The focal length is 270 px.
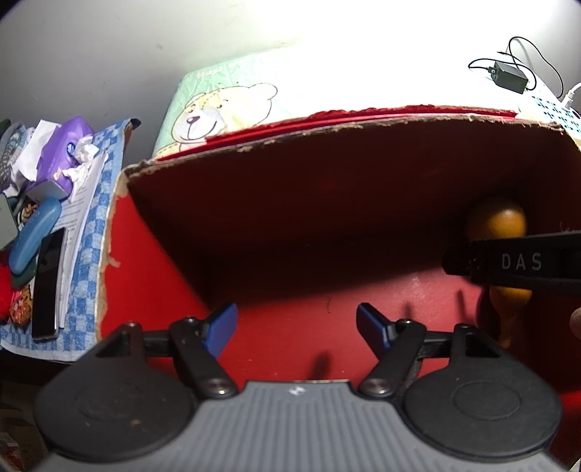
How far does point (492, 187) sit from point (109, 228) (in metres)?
0.264

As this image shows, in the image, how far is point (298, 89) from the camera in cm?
34.3

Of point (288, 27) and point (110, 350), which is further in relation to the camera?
point (288, 27)

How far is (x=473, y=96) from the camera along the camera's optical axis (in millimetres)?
318

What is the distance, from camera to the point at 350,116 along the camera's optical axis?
0.122 meters

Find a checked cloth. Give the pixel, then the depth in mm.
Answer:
(87, 232), 295 mm

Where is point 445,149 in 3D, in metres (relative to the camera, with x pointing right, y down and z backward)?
(0.088, -0.055, -0.138)

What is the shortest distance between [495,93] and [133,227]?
0.529 m

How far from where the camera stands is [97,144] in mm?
378

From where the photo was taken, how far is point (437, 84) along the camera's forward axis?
1.086 feet

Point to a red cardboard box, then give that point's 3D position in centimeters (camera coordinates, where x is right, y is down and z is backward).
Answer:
(153, 261), at (-8.5, 1.2, -14.3)

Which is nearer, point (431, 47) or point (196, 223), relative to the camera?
point (196, 223)

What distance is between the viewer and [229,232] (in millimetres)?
197

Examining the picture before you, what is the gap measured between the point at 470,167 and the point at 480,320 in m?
0.129

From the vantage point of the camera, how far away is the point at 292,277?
0.225 metres

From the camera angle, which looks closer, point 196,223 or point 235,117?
point 196,223

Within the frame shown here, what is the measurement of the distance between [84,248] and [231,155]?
309mm

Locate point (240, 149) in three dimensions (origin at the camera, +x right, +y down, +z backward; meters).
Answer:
(-0.027, -0.044, -0.122)

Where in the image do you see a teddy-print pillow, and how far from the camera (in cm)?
[225,109], 34.0 cm

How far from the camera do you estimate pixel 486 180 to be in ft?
0.563
